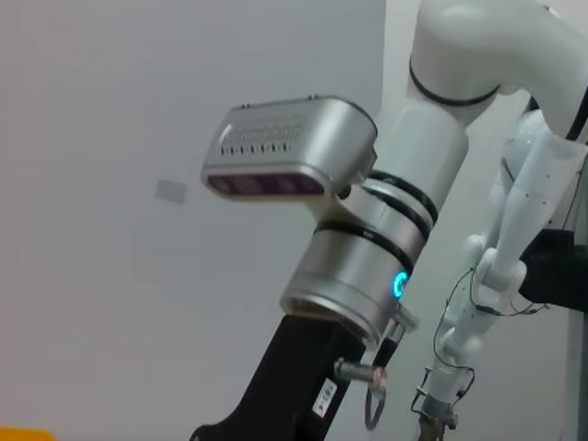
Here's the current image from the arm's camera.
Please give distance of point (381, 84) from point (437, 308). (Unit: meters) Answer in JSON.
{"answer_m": 1.84}
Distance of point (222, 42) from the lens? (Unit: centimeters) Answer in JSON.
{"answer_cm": 83}
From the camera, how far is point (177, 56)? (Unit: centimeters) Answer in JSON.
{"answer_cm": 83}
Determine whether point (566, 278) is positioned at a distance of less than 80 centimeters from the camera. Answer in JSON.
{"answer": false}
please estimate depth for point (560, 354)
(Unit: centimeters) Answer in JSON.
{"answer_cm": 254}
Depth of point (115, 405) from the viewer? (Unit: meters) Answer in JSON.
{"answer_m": 0.86}
